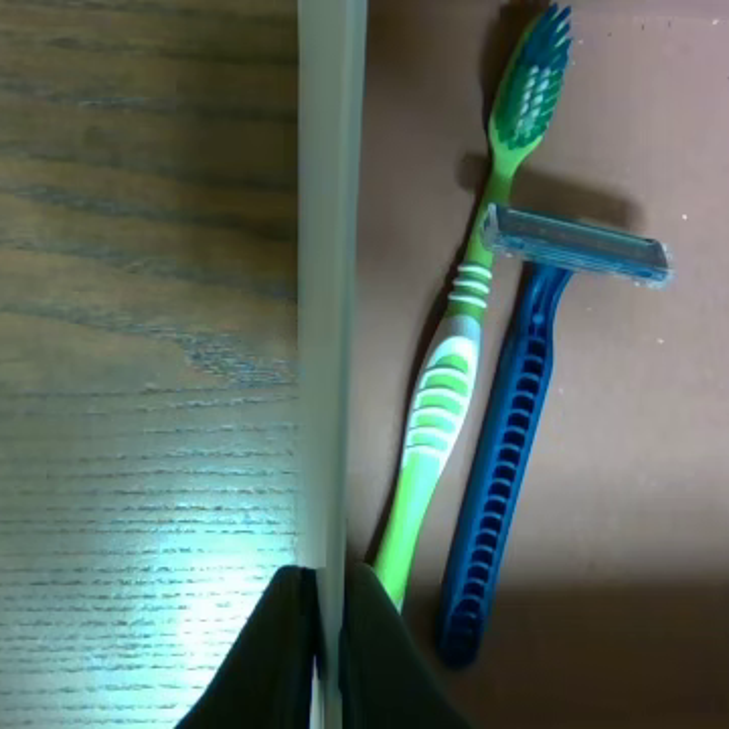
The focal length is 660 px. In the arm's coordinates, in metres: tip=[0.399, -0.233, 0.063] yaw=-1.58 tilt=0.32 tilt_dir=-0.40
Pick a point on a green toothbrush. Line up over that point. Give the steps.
Green toothbrush: pixel (529, 92)
Where the gripper would land: (271, 456)
Offset right in the picture ≈ 0.054 m
Offset up in the picture ≈ 0.085 m
Picture right, in the arm's axes = (cos(yaw), sin(yaw)) = (cos(-1.58), sin(-1.58)) = (-0.009, -1.000)
Picture up, in the arm's axes = (-sin(yaw), cos(yaw)) = (1.000, -0.009)
Move = offset right × picture right + offset up × picture up = 0.054 × (-0.009, -1.000) + 0.085 × (1.000, -0.009) = (0.085, -0.055) m
Goal = tip + move = (0.399, -0.233) + (0.085, -0.055) = (0.484, -0.288) m
Distance to move = √(0.085² + (-0.055)²) = 0.101 m
Lined up to begin with (within 0.02 m)? 0.101 ≥ 0.02, so no
